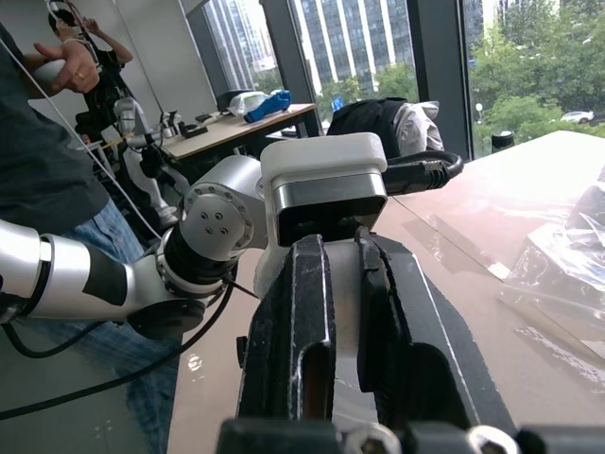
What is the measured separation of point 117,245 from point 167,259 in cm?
61.6

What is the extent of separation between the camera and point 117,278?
0.313 meters

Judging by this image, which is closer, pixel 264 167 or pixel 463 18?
pixel 264 167

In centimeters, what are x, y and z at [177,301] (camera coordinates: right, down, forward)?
(-10.0, 6.0, 32.2)

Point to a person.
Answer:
(47,143)

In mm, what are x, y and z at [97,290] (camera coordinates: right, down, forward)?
(-155, 47, 298)

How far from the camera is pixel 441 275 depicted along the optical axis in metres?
0.428

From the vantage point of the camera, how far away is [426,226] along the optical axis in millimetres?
531

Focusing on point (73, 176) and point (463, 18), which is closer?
point (73, 176)

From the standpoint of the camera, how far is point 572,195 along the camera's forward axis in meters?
0.501

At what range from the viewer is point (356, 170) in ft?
0.420

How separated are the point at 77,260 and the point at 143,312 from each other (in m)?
0.068

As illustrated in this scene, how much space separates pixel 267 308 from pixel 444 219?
1.682 feet

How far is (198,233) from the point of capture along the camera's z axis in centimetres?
27.8

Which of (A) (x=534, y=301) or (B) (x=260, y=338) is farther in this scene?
(A) (x=534, y=301)

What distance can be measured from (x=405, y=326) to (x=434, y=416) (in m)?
0.016

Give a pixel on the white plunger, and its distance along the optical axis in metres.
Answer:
(344, 313), 0.086 metres

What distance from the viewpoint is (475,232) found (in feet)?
1.584

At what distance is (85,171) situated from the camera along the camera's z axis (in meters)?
0.797
